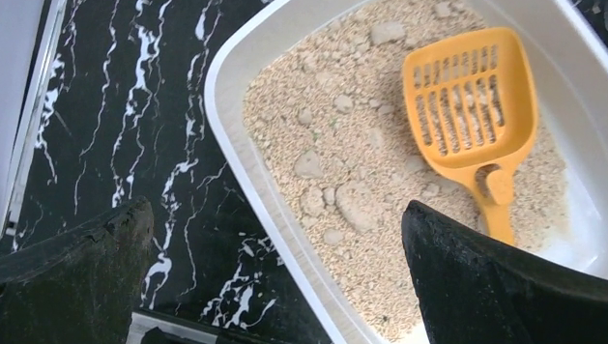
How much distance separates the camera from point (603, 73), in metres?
Close to 0.311 metres.

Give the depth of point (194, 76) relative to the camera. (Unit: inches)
I'd estimate 16.0 inches.

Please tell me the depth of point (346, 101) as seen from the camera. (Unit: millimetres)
Close to 374 millimetres.

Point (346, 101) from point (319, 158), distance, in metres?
Roughly 0.056 metres in a straight line.

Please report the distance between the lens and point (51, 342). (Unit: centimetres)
Approximately 8.4 centimetres.

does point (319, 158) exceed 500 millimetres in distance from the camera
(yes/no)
no

